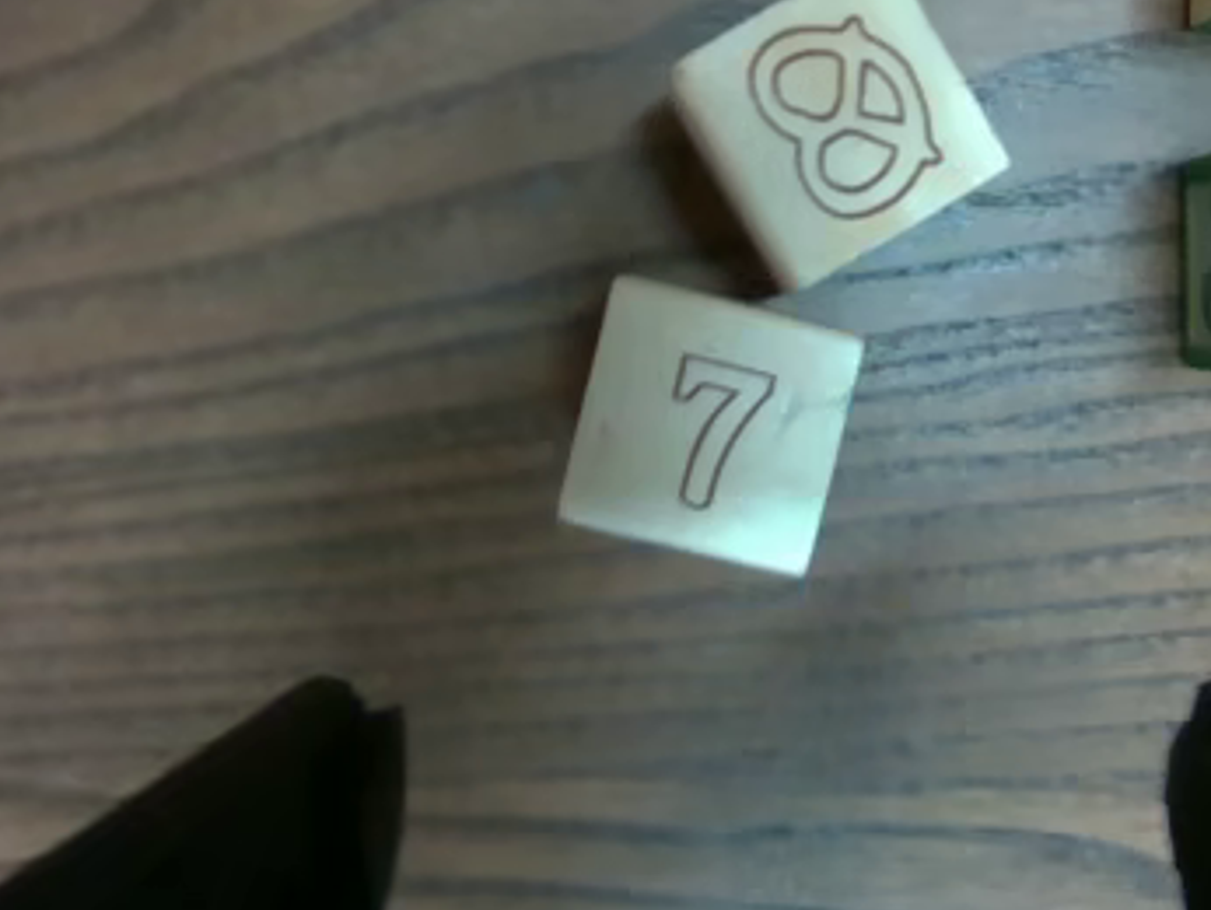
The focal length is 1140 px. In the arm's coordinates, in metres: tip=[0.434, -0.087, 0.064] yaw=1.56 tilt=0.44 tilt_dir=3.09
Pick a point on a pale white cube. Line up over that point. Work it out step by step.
Pale white cube: at (722, 379)
Spot straight below the gripper: (727, 573)
Error right in the picture ≈ 0.000 m
Error up in the picture ≈ 0.029 m
Picture right, in the arm's axes = (cos(yaw), sin(yaw)) = (cos(1.56), sin(1.56)) = (0.011, 1.000)
Picture up, in the arm's axes = (-sin(yaw), cos(yaw)) = (-1.000, 0.011)
Move = error right * picture right + error up * picture up = 0.000 * (0.011, 1.000) + 0.029 * (-1.000, 0.011) = (-0.029, 0.000) m
New position = tip + move = (0.434, -0.087) + (-0.029, 0.000) = (0.405, -0.087) m
Distance to move = sqrt((-0.029)^2 + 0.000^2) = 0.029 m
Lined up already (within 0.02 m)? 0.029 >= 0.02, so no
